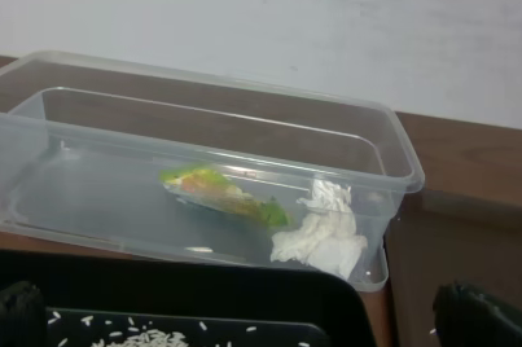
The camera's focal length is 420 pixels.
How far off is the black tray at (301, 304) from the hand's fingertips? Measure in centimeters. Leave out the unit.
20.1
